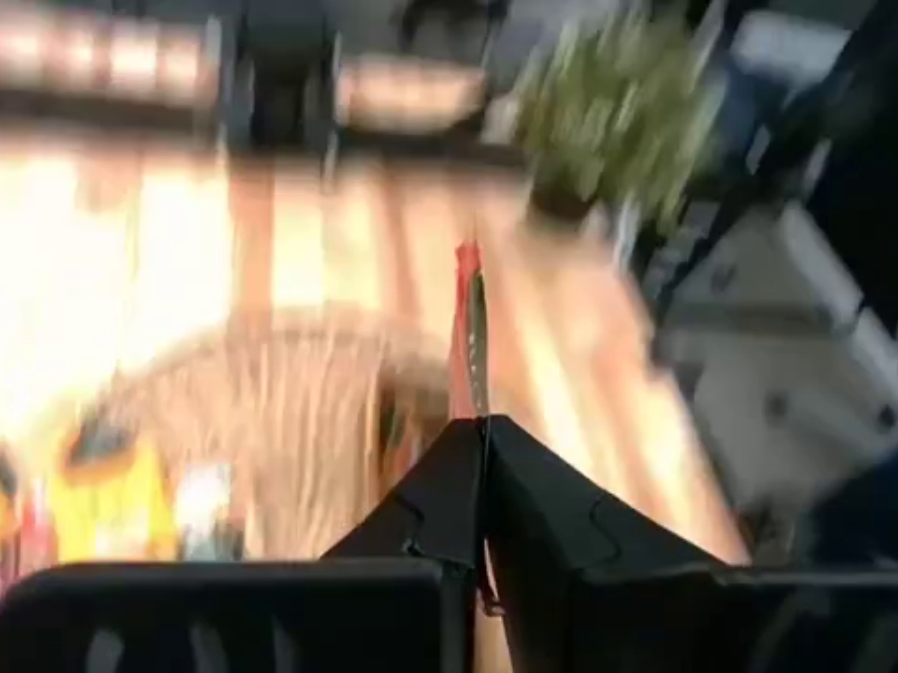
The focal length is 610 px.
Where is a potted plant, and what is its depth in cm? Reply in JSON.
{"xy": [618, 101], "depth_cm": 50.9}
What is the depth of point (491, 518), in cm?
9.1
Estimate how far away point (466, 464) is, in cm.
8.4
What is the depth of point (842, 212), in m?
2.011
